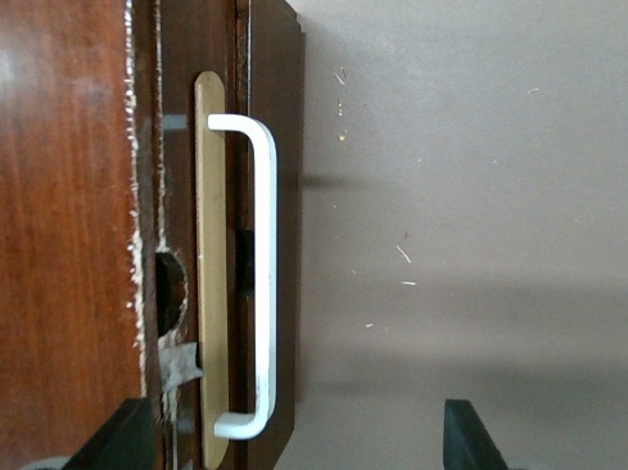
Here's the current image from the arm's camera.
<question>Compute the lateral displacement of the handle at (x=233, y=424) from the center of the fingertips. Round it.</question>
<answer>Left 4 centimetres.</answer>
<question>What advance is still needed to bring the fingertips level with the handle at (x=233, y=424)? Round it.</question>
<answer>8 centimetres.</answer>
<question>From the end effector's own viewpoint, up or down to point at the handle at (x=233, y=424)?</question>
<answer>Down.</answer>
